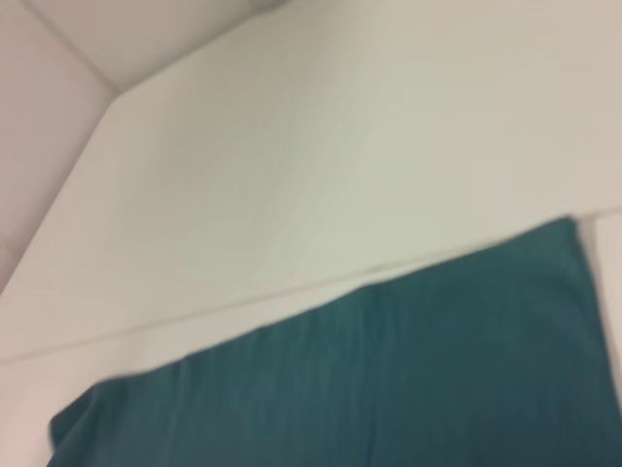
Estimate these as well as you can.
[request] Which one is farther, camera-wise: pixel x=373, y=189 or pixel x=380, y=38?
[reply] pixel x=380, y=38
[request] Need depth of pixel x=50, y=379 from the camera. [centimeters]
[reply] 67.7
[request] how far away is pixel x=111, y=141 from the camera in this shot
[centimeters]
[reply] 105.9
